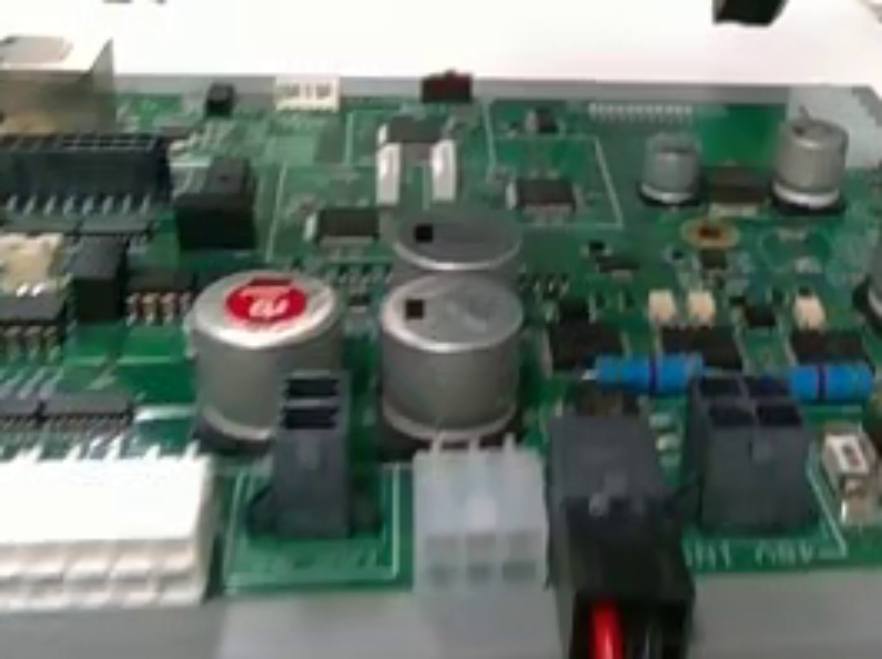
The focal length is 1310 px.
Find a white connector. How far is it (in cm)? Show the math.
Location: (464, 514)
Opposite edges: (476, 452), (483, 585)
Apparent size = sqrt((483 - 476)**2 + (585 - 452)**2) = 133 px
Physical size ~ 1.5 cm
Distance = focal length * physical size / apparent size = 1310 * 1.5 / 133 = 14.8 cm
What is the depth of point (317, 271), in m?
0.203
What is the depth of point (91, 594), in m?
0.137
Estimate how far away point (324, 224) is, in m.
0.214
